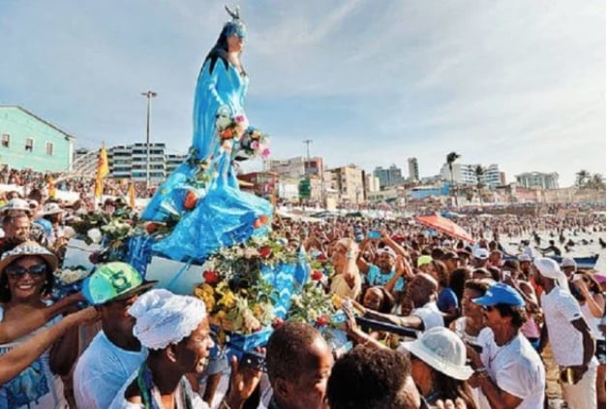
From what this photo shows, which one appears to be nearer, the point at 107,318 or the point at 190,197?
the point at 107,318

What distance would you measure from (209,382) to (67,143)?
37.0 m

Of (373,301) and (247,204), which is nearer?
(247,204)

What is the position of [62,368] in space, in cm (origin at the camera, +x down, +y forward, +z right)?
(106, 246, -155)

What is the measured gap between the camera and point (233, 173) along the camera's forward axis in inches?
163

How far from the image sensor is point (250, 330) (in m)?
2.74

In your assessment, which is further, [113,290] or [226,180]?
[226,180]

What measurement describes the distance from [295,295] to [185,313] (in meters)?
1.73

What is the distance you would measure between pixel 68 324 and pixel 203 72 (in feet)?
9.93

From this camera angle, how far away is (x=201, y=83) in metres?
4.23

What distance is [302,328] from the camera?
5.72ft

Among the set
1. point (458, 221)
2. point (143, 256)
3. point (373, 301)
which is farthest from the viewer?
point (458, 221)

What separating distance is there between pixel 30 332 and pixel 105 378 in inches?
34.3

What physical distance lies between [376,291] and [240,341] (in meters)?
2.10

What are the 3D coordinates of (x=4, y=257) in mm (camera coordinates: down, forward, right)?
(351, 2549, -1994)

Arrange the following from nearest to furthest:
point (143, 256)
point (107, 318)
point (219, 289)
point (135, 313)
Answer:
point (135, 313) → point (107, 318) → point (219, 289) → point (143, 256)

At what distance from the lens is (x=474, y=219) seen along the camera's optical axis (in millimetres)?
70688

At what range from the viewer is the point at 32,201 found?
6957 mm

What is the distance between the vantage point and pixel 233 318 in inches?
107

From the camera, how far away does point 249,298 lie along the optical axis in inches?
115

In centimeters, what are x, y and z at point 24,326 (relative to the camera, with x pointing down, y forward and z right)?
(74, 235, -171)

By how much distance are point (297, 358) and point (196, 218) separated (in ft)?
6.50

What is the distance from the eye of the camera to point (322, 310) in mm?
3295
